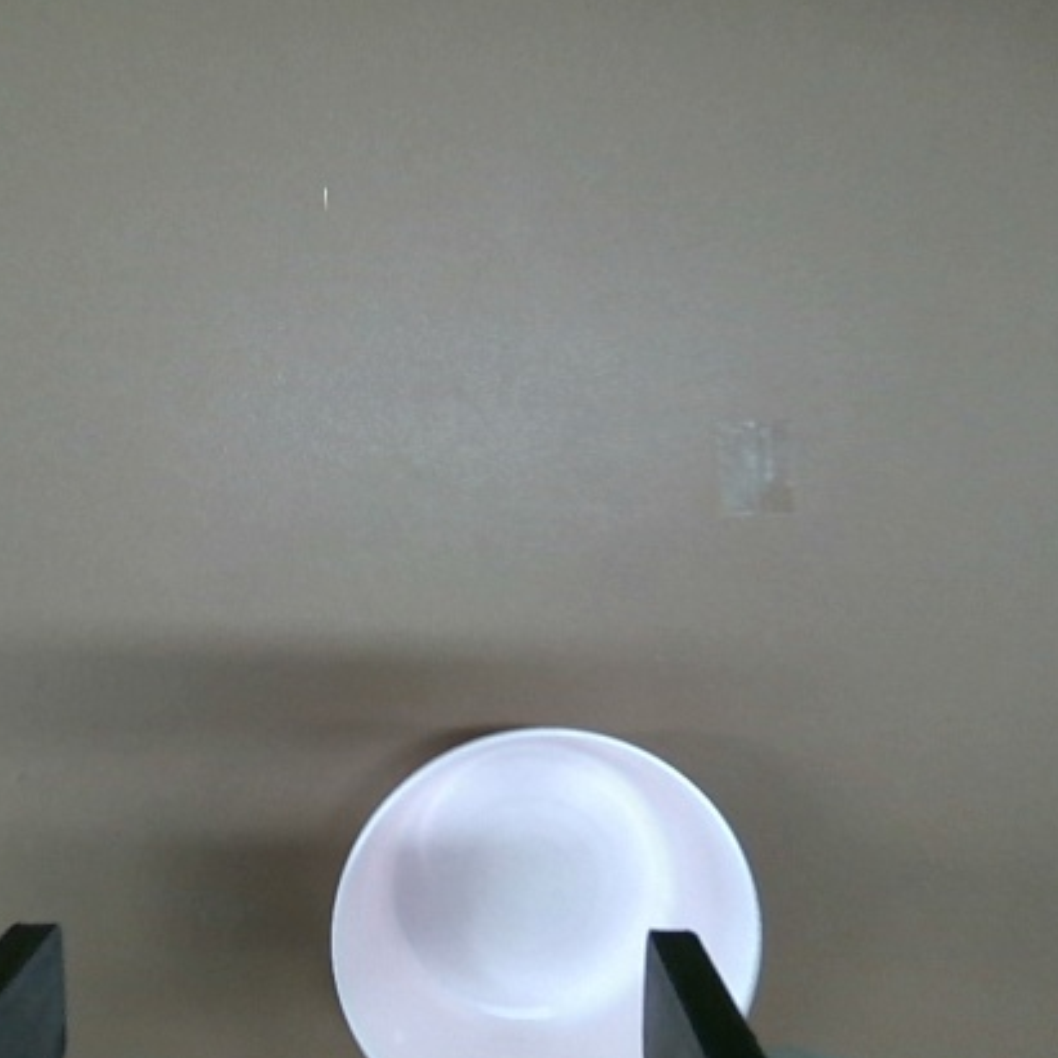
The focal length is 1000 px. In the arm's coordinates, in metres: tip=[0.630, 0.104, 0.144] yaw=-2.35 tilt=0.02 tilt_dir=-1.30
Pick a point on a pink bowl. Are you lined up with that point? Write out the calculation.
Pink bowl: at (547, 938)
Going straight down, the gripper lands at: (382, 735)
Gap right in the picture ~ 0.050 m
Gap up in the picture ~ -0.067 m
Picture right, in the arm's axes = (cos(yaw), sin(yaw)) = (cos(-2.35), sin(-2.35)) = (-0.703, -0.711)
Picture up, in the arm's axes = (-sin(yaw), cos(yaw)) = (0.711, -0.703)
Move = gap right * picture right + gap up * picture up = 0.050 * (-0.703, -0.711) + (-0.067) * (0.711, -0.703) = (-0.083, 0.012) m
Target = tip + move = (0.630, 0.104) + (-0.083, 0.012) = (0.547, 0.116) m
Length of the move = sqrt((-0.083)**2 + 0.012**2) = 0.084 m
Lined up (within 0.02 m)? 0.084 >= 0.02, so no
